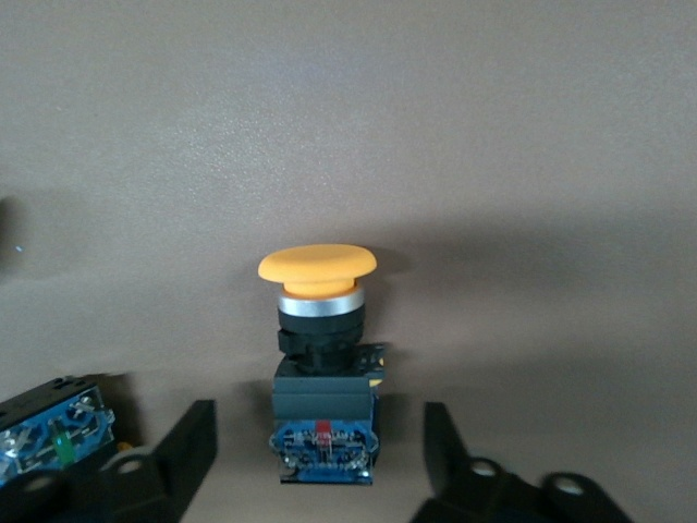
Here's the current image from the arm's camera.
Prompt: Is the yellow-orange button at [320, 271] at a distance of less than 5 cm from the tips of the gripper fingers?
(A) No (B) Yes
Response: (A)

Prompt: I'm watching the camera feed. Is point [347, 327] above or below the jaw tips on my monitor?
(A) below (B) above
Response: (B)

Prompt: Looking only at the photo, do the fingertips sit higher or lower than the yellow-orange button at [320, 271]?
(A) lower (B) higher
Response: (A)

